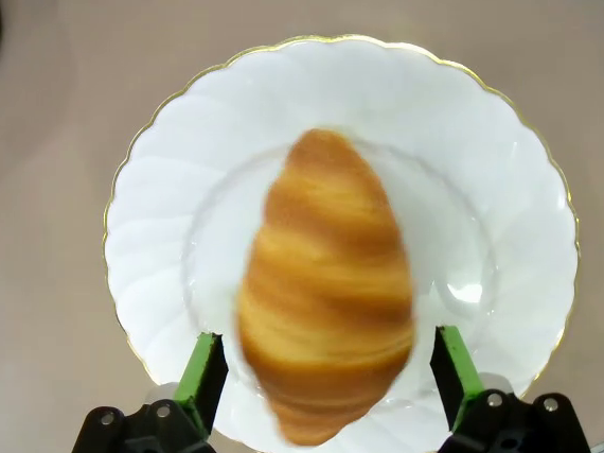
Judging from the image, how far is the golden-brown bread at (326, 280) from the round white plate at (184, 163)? 7.4 centimetres.
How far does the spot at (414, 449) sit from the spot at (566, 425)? 14.2 centimetres.
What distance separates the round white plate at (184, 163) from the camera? 14.9 centimetres.
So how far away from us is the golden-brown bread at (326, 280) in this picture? 12.6 centimetres.
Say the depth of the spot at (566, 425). 6.9 centimetres.
